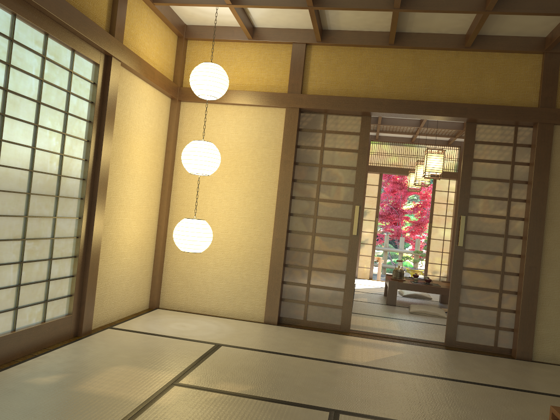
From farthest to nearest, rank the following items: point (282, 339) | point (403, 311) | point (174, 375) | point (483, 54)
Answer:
point (403, 311) → point (483, 54) → point (282, 339) → point (174, 375)

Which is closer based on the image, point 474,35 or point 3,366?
point 3,366

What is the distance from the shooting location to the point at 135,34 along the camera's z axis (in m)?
4.28

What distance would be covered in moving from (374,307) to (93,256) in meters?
3.99

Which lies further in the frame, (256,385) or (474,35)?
(474,35)

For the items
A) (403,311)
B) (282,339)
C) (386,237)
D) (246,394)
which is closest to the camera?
(246,394)

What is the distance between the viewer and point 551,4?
12.5ft

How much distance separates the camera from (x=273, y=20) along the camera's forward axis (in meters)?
4.83

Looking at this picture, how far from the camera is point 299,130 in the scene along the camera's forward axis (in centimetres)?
513

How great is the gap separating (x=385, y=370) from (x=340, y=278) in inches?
55.7

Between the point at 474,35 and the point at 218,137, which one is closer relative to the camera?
the point at 474,35

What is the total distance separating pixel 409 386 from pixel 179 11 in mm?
4016

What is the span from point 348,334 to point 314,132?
6.92ft

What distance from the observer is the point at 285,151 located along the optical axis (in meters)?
4.97

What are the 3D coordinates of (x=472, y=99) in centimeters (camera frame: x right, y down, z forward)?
(187, -108, 473)

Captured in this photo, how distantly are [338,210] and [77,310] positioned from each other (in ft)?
8.65

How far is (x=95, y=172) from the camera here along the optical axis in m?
3.84

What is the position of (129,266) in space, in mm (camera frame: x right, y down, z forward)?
(-1425, 532, 4603)

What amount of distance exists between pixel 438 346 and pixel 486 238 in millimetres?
1159

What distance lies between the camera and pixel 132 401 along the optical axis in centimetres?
265

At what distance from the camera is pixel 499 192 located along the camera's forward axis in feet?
15.7

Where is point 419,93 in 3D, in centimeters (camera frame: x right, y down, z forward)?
(139, -115, 481)

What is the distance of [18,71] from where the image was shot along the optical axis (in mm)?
2962
